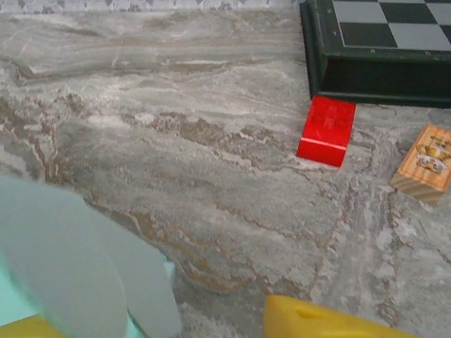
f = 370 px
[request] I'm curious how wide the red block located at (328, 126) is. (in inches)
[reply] Approximately 1.2 in
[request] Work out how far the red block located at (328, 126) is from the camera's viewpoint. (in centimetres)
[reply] Approximately 26.1 cm
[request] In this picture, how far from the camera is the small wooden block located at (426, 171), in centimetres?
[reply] Approximately 23.6 cm
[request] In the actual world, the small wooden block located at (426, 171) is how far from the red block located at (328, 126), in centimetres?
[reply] Approximately 6.7 cm
